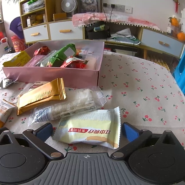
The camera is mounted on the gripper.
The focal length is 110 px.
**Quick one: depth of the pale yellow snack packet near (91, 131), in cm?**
12.3 cm.

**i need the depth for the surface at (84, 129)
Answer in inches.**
4.9 in.

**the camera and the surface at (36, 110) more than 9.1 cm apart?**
Yes.

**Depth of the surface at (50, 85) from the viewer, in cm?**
15.5 cm.

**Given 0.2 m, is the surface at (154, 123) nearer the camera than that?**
Yes.

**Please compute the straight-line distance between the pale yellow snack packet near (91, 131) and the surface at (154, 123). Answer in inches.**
4.2 in.

